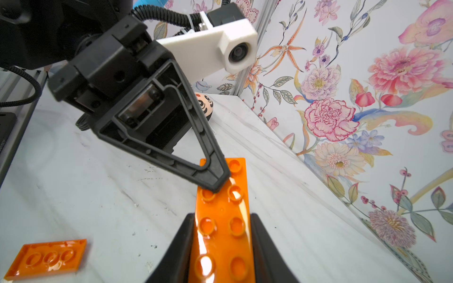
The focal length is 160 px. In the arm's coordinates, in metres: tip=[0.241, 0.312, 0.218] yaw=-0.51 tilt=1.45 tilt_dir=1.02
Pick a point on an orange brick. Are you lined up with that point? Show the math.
Orange brick: at (222, 250)
Going straight down, the gripper lands at: (222, 225)
Gap right in the image ~ -0.003 m
Gap up in the image ~ -0.017 m
Image right, in the arm's axes = (cos(yaw), sin(yaw)) = (cos(-0.51), sin(-0.51)) = (0.873, -0.488)
Image up, in the arm's axes = (-sin(yaw), cos(yaw)) = (0.488, 0.873)
Move = gap right * image right + gap up * image up = -0.003 * (0.873, -0.488) + (-0.017) * (0.488, 0.873) = (-0.011, -0.013) m
Target = tip + move = (0.241, 0.312) + (-0.011, -0.013) = (0.230, 0.299) m
Length of the move = sqrt((-0.011)**2 + (-0.013)**2) = 0.017 m
Lined up (within 0.02 m)? 0.017 < 0.02, so yes
